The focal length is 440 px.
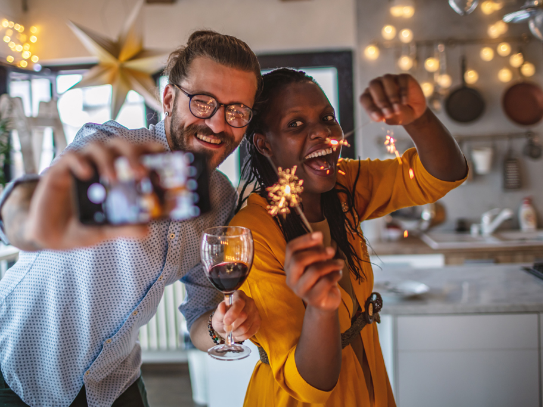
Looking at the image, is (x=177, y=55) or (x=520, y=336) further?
(x=520, y=336)

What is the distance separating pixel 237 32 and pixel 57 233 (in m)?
3.40

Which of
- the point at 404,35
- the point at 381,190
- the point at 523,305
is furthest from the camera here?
the point at 404,35

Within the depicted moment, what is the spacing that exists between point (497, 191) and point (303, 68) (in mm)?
1932

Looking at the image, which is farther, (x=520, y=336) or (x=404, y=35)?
(x=404, y=35)

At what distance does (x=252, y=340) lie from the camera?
109cm

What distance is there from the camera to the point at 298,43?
362 cm

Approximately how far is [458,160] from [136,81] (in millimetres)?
1799

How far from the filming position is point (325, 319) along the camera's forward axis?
859 millimetres

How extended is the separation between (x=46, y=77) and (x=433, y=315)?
3463mm

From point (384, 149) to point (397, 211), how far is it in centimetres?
53

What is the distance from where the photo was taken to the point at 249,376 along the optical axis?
6.73 ft

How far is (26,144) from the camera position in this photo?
2659 mm

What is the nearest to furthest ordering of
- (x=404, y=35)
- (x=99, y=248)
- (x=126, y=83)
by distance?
(x=99, y=248), (x=126, y=83), (x=404, y=35)

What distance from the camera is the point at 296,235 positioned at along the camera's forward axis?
3.59 ft

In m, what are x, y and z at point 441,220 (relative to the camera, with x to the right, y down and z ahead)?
(1.44, 0.14, 3.83)

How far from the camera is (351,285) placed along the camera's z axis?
3.55 ft

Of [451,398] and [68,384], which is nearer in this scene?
[68,384]

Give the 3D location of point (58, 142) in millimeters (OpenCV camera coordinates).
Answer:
(-1425, -406, 2830)

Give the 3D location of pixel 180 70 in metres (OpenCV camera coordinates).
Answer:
(-0.23, -0.34, 1.11)

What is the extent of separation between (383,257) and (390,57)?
1.67 m

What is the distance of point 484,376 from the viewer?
188 cm

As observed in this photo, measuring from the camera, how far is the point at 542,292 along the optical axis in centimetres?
199
